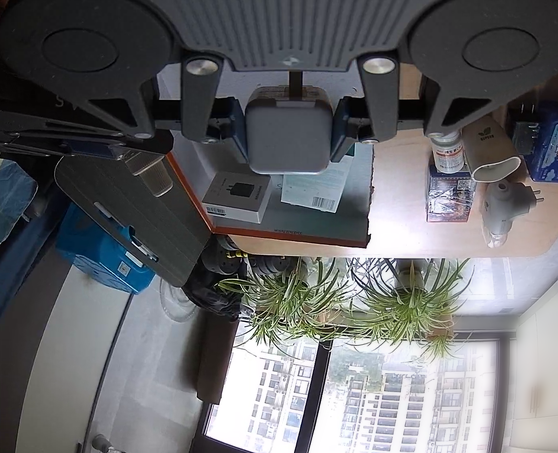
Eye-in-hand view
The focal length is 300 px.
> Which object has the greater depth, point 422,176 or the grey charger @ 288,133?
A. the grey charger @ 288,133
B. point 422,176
B.
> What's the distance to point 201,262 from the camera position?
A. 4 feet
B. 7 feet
A.
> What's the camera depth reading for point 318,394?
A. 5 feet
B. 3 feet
A.
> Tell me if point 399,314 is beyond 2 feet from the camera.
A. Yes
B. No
A.
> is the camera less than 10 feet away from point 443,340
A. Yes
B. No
A.
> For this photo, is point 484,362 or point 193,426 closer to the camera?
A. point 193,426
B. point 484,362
B.
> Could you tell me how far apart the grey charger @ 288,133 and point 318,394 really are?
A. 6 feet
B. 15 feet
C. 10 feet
A.
